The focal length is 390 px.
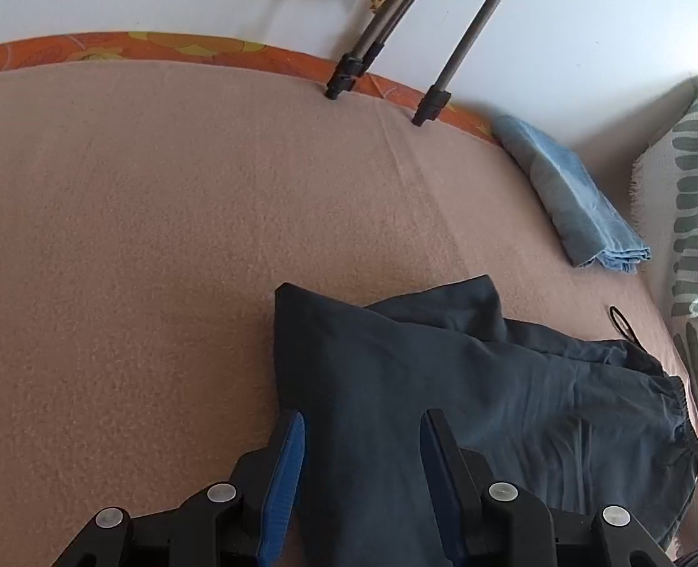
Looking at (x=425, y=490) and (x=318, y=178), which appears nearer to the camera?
(x=425, y=490)

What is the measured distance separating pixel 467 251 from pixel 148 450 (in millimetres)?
260

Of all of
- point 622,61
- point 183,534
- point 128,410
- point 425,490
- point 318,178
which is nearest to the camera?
point 183,534

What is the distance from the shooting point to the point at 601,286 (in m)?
0.414

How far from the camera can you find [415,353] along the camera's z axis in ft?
0.610

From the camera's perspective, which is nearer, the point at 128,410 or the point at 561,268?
the point at 128,410

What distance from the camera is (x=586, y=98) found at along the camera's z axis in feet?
1.698

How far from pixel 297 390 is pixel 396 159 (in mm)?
237

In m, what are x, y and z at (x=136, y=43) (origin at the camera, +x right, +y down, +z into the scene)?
(-0.205, -0.238, 0.277)

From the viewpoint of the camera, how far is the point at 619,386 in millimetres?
268

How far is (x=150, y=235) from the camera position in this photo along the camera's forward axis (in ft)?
0.605

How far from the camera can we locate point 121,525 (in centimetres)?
5.9

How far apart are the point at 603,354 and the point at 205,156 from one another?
34.7 cm

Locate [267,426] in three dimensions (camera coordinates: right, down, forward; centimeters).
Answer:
(-3.7, 6.3, 16.1)

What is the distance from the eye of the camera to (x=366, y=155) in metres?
0.308

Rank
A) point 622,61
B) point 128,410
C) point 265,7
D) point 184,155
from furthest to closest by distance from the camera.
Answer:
1. point 622,61
2. point 265,7
3. point 184,155
4. point 128,410

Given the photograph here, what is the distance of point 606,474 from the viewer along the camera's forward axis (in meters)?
0.216

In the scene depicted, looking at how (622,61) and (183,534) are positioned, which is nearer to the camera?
(183,534)

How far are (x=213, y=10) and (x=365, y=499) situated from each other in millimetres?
434

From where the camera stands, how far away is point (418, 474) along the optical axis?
0.519 feet

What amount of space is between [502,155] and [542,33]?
0.207 metres

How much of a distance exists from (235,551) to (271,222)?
18.8 centimetres

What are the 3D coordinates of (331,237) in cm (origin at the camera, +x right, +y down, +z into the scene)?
(-1.1, -2.9, 23.8)
